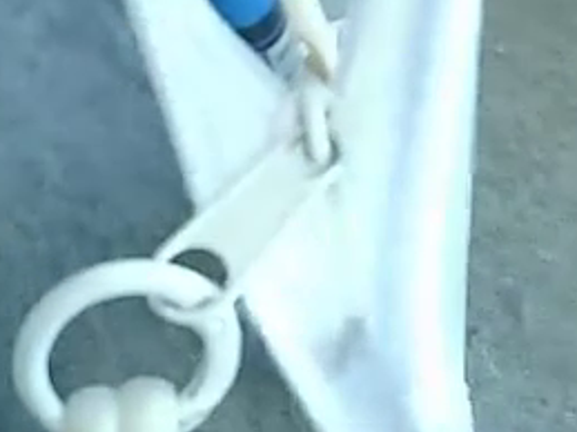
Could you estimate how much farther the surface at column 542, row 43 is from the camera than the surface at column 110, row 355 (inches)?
6.6

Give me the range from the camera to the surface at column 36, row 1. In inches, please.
11.7

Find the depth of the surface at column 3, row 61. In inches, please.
10.9

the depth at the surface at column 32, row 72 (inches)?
11.0

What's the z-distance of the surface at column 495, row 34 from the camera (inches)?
15.7

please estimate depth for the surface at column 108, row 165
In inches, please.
10.8

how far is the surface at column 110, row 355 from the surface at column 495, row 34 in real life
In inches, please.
8.8

